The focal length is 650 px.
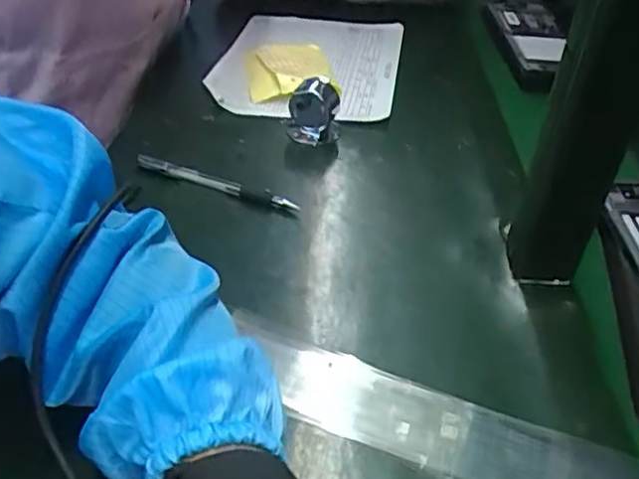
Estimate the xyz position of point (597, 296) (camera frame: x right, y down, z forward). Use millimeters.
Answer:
(196, 40, 451)

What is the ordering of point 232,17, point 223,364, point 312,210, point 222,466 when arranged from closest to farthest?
point 222,466 → point 223,364 → point 312,210 → point 232,17

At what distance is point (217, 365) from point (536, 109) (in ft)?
2.200

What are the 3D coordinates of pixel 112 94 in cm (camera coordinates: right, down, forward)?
(-29.1, -20.4, 93.5)

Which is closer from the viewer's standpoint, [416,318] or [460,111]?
[416,318]

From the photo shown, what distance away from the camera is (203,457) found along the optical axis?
265mm

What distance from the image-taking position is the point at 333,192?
0.586 metres

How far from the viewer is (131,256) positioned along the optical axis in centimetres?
35.3

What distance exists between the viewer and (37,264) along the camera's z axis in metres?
0.313

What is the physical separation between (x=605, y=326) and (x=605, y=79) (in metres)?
0.518

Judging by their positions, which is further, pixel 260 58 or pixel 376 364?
pixel 260 58

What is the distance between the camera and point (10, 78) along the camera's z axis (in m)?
0.964

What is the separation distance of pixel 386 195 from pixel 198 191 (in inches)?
6.62

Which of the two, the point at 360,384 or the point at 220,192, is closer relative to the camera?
the point at 360,384

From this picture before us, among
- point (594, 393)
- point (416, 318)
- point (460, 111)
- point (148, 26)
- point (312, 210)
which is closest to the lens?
point (594, 393)

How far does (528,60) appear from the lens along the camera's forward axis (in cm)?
82.8

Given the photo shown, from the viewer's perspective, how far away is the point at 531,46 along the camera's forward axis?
2.866ft

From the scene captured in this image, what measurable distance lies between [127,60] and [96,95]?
0.265 ft

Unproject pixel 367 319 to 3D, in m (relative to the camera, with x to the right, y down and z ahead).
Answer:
(0.033, 0.056, 0.454)

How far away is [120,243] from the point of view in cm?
35.6

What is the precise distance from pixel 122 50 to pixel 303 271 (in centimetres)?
56.1

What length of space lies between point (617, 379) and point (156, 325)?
0.916 ft

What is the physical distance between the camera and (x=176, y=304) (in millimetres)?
327
